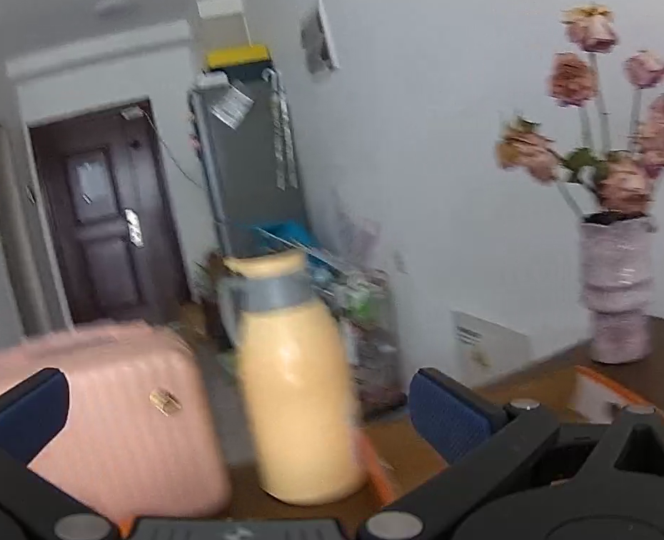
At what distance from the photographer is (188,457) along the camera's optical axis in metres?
0.595

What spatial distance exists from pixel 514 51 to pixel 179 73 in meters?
3.995

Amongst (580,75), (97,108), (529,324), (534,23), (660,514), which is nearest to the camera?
(660,514)

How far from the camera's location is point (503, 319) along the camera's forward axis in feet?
5.096

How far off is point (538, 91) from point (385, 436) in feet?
2.968

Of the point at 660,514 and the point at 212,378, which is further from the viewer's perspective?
the point at 212,378

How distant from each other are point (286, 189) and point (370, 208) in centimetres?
102.9

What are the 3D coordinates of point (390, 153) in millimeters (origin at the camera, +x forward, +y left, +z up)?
(2022, -231, 445)

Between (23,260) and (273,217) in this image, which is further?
(23,260)

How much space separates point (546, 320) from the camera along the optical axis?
1.353 m

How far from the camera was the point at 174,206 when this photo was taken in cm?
464.7

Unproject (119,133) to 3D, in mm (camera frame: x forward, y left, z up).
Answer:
(4432, 1896, 1236)

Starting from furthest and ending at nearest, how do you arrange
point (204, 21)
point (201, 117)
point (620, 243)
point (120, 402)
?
1. point (204, 21)
2. point (201, 117)
3. point (620, 243)
4. point (120, 402)

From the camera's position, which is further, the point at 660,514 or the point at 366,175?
the point at 366,175

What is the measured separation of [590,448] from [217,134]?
3.188 metres

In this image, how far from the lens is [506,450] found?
8.3 cm

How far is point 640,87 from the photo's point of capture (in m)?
0.603

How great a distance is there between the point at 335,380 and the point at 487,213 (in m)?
1.025

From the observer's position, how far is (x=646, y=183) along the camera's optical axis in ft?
2.001

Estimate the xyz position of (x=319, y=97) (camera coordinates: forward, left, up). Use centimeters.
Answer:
(259.2, 4.8, 86.3)

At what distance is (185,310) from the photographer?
167.52 inches

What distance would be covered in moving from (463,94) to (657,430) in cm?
151.8

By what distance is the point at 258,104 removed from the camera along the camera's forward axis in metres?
3.108
